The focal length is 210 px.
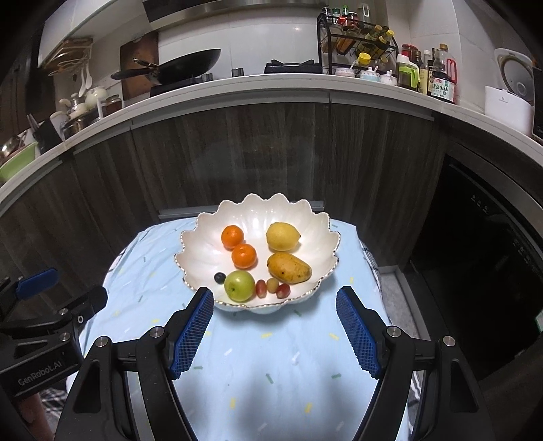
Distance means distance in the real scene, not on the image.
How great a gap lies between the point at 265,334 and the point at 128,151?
2.179ft

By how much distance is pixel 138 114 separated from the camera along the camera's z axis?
43.2 cm

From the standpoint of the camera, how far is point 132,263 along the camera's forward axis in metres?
0.396

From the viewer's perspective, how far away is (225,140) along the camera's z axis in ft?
1.729

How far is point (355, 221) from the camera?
697 millimetres

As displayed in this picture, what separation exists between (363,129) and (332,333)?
516mm

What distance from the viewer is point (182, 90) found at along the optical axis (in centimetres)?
40.8

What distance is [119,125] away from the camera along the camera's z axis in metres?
0.458

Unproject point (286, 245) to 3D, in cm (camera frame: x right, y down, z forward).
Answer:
(2.2, 2.1, 38.2)

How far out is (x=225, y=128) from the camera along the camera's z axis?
505mm

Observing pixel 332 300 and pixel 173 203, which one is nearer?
pixel 332 300

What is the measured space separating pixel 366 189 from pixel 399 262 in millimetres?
435

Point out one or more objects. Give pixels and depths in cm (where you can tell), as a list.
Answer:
- lemon [283,236]: 37.9 cm
- dark berry [220,278]
- blue cloth [271,356]: 25.5 cm
- bowl [210,237]: 41.8 cm
- mango [288,268]: 33.4 cm
- green apple [239,286]: 30.3 cm

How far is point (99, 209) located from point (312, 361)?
0.935 m

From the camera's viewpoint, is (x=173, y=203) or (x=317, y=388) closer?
(x=317, y=388)

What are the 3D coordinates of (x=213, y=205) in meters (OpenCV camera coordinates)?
(-0.196, -0.093, 0.660)

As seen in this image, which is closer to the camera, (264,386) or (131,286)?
(264,386)

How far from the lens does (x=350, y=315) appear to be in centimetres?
9.3
